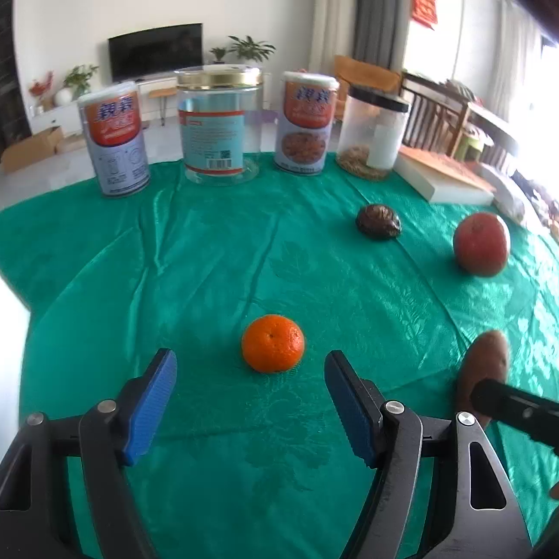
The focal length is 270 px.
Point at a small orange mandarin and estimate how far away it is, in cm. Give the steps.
Pixel: (272, 342)
Endpoints: (241, 345), (304, 341)
Apparent size = √((304 - 241)² + (345 - 341)²) = 63 px
Actual size ≈ 3.5 cm
Distance from the camera = focal length × actual size / apparent size = 270 × 3.5 / 63 = 15.0 cm
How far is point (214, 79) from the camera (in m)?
0.193
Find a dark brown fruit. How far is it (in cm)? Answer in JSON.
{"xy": [377, 220], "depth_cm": 21.9}
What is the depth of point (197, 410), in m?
0.134
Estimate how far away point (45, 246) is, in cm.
21.4
